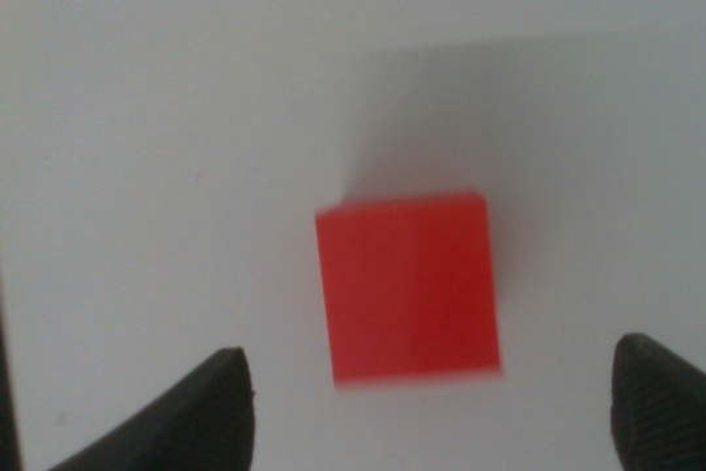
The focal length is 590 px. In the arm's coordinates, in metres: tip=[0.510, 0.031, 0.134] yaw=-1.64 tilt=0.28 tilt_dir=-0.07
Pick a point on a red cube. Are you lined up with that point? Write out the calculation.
Red cube: at (405, 249)
Spot straight below the gripper: (433, 331)
Error right in the picture ~ -0.007 m
Error up in the picture ~ 0.024 m
Picture right, in the arm's axes = (cos(yaw), sin(yaw)) = (cos(-1.64), sin(-1.64)) = (-0.069, -0.998)
Picture up, in the arm's axes = (-sin(yaw), cos(yaw)) = (0.998, -0.069)
Move = error right * picture right + error up * picture up = -0.007 * (-0.069, -0.998) + 0.024 * (0.998, -0.069) = (0.024, 0.005) m
Goal = tip + move = (0.510, 0.031) + (0.024, 0.005) = (0.534, 0.036) m
Length of the move = sqrt(0.024**2 + 0.005**2) = 0.025 m
Lined up (within 0.02 m)? 0.025 >= 0.02, so no
